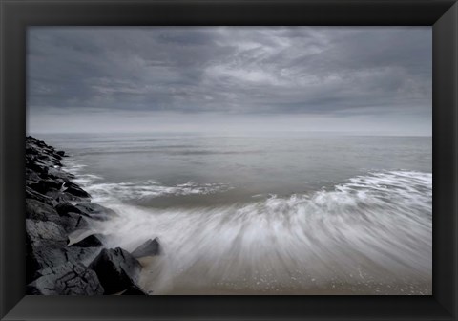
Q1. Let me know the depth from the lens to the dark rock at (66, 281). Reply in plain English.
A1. The estimated depth of the dark rock at (66, 281) from the camera is 402.8 cm.

